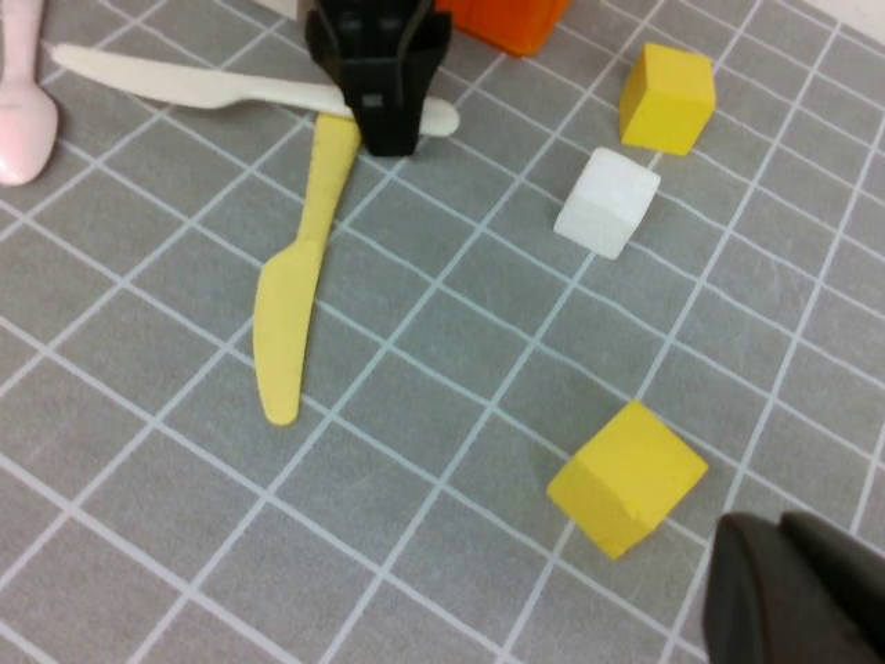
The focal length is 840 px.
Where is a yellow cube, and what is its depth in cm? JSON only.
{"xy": [625, 480], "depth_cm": 28.0}
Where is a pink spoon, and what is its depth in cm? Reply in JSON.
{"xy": [29, 114], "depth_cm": 34.9}
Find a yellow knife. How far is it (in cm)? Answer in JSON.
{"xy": [291, 275], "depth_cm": 33.6}
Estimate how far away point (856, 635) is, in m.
0.085
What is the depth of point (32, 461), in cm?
28.0
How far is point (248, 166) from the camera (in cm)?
36.4
